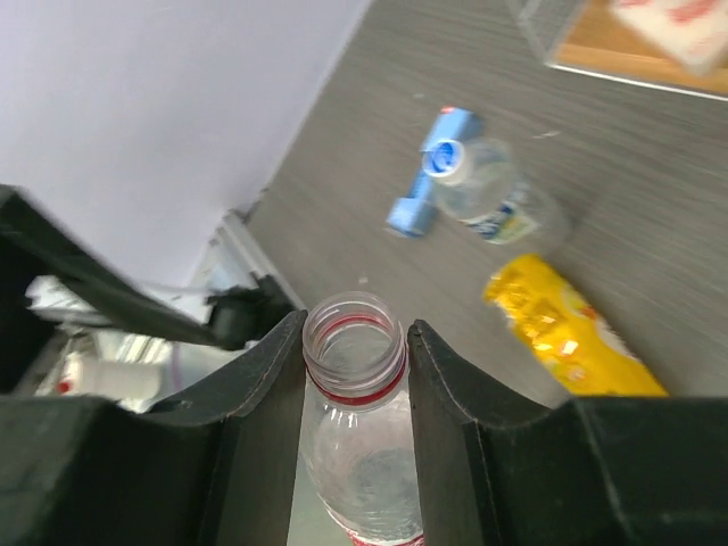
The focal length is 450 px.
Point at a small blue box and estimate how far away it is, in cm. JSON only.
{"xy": [413, 211], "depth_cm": 54.7}
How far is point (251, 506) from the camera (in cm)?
7.6
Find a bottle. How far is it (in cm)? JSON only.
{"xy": [481, 190], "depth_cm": 33.8}
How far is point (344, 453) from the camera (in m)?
0.15
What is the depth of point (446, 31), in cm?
61.5
